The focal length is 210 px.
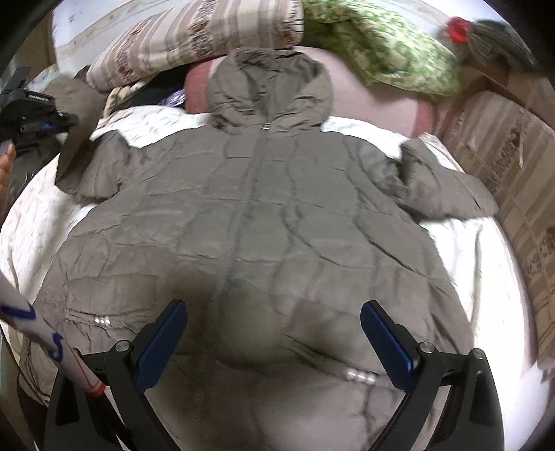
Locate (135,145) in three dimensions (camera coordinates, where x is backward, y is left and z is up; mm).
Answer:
(-413, 347, 236)

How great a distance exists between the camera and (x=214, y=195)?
0.900 ft

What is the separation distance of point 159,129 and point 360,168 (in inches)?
19.63

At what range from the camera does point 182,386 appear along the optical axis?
5.16 inches

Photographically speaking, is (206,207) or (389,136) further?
(389,136)

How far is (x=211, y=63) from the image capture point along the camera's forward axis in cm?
44.9

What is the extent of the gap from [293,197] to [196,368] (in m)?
0.225

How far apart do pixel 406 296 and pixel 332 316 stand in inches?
3.17

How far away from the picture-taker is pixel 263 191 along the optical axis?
0.282m

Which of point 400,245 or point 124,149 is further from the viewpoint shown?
point 124,149

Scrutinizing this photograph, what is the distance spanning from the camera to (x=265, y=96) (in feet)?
1.412

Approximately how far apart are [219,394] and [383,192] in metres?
0.321

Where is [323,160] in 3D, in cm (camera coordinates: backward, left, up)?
(-33.3, -8.2, 13.1)

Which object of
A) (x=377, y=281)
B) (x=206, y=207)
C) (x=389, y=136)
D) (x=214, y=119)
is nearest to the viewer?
(x=377, y=281)

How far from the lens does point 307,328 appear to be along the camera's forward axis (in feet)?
0.541

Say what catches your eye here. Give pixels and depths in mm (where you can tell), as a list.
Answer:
- green patterned cloth (388,52)
- white sheet (461,243)
- olive quilted hooded jacket (277,207): 262 mm

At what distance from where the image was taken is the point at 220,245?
0.224 m

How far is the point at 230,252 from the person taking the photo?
21.9 centimetres
